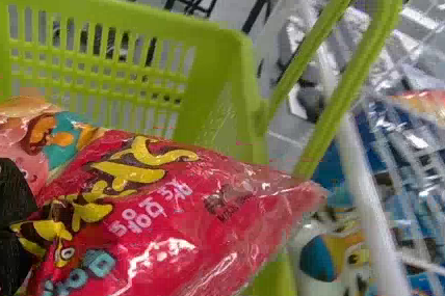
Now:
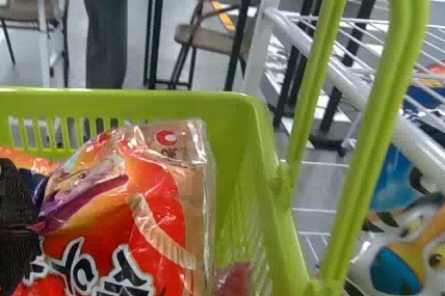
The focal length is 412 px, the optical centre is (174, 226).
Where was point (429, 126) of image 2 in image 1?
[393, 146]
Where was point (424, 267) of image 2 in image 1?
[343, 262]
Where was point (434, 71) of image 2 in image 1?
[422, 95]
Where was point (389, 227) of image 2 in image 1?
[329, 221]
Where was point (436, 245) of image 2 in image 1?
[356, 248]
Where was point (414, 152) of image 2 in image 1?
[351, 175]
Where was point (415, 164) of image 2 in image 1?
[348, 185]
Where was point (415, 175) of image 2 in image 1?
hidden
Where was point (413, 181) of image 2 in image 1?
hidden
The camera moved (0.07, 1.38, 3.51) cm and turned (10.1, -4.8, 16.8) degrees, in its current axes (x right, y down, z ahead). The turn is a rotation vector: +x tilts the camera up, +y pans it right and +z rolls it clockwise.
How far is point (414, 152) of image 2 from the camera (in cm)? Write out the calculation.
Same point in image 1: (351, 175)
Lens distortion: small
Corrected for the turn = (351, 175) rotated by (-10.1, 4.8, -16.8) degrees = (377, 191)
Shift in y = 191 − 152 = 39 px
Pixels from centre = 191 − 226 = -35 px
Depth = (focal length × move down − pixels from centre × move ahead) / shift = (412 × 1.38 − (-35) × 3.51) / 39 = (568.56 − (-122.85)) / 39 = 691.41 / 39 = 17.7 cm
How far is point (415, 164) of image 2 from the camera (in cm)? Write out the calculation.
Same point in image 1: (348, 185)
Lens distortion: small
Corrected for the turn = (348, 185) rotated by (-10.1, 4.8, -16.8) degrees = (378, 202)
Shift in y = 202 − 164 = 38 px
Pixels from centre = 202 − 226 = -24 px
Depth = (focal length × move down − pixels from centre × move ahead) / shift = (412 × 1.38 − (-24) × 3.51) / 38 = (568.56 − (-84.24)) / 38 = 652.8 / 38 = 17.2 cm
